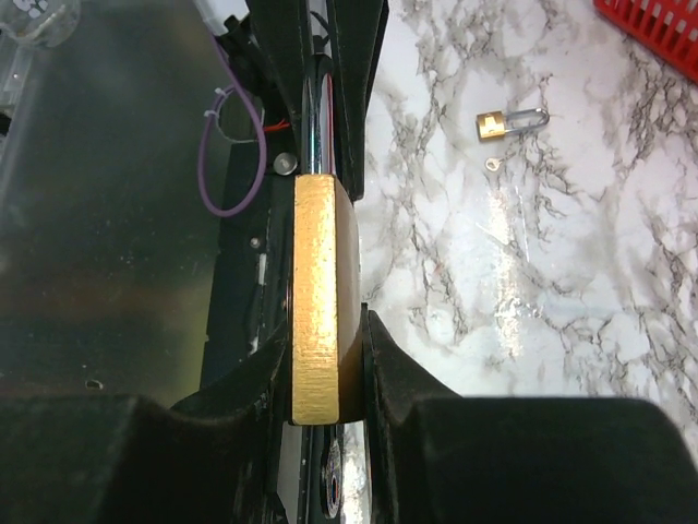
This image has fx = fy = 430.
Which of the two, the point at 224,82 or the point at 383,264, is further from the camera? The point at 224,82
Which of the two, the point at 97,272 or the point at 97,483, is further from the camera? The point at 97,272
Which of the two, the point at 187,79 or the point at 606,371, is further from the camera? The point at 187,79
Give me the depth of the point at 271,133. About 20.7 inches
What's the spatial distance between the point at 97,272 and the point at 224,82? About 11.7 inches
